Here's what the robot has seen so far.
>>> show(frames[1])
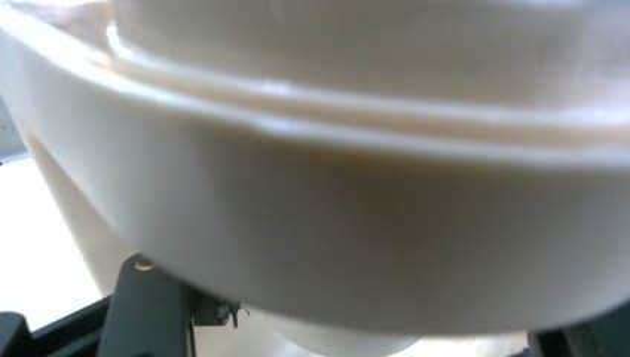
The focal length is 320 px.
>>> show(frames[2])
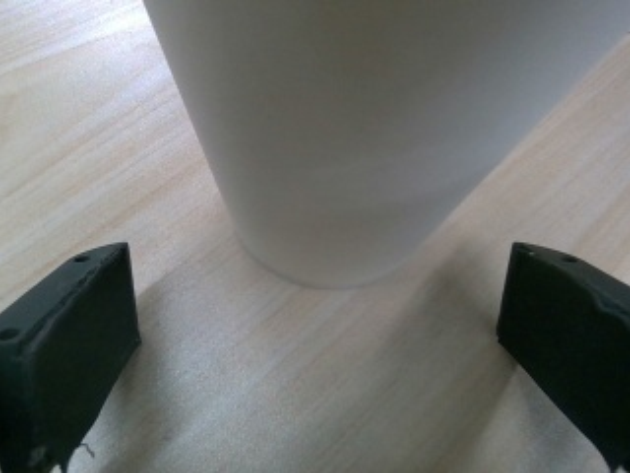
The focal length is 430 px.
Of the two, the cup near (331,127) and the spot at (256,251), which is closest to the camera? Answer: cup near (331,127)
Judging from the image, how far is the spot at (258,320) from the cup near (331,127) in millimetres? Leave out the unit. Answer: 64
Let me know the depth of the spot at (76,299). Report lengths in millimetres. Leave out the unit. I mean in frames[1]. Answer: 230
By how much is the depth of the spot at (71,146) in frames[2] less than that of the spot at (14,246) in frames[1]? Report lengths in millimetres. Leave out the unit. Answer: 151
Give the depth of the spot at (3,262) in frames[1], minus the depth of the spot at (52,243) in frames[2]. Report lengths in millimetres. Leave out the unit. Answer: 150
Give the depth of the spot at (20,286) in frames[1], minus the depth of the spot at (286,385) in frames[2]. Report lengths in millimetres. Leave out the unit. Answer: 142
